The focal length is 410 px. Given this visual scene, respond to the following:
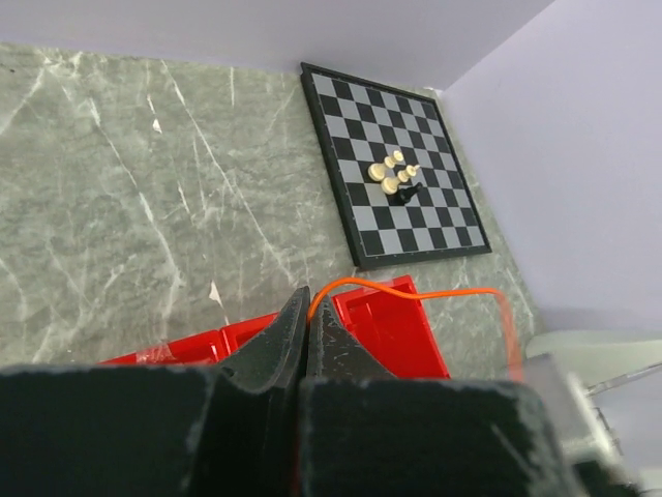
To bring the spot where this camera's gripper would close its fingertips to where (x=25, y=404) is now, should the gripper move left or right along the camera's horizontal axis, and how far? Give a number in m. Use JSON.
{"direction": "left", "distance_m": 0.019}

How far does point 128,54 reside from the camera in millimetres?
449

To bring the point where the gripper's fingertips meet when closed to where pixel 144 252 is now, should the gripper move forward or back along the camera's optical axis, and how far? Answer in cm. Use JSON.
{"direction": "forward", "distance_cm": 23.6}

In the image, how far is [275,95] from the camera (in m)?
0.56

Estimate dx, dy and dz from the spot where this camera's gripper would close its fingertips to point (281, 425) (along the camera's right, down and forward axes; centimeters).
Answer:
(-0.1, 0.6, -9.4)

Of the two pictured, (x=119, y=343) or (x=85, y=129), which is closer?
(x=119, y=343)

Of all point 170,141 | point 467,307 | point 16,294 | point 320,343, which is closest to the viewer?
point 320,343

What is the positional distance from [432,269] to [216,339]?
0.40 meters

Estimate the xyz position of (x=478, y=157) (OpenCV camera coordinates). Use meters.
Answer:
(0.310, -0.194, 0.841)

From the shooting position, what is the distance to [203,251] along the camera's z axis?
0.42m

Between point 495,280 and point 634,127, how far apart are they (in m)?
0.33

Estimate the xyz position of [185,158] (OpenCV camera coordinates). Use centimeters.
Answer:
(-15.9, -10.2, 44.5)

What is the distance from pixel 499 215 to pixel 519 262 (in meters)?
0.10

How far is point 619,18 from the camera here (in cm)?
63.1

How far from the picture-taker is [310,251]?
503 mm

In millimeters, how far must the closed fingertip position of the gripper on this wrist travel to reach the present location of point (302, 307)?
27

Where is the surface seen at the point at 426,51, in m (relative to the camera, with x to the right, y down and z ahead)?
(0.167, -0.343, 0.692)

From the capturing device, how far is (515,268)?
2.556 feet

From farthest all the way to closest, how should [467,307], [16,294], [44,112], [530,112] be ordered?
[530,112] > [467,307] > [44,112] > [16,294]

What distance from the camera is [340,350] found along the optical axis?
3.53 inches

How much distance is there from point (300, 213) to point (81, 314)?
0.27 metres

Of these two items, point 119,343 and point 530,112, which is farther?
point 530,112

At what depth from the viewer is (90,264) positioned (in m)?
0.35

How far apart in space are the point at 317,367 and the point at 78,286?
33.8 cm

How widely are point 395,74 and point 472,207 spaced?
0.903 feet

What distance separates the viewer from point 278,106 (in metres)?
0.56

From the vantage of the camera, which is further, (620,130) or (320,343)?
(620,130)
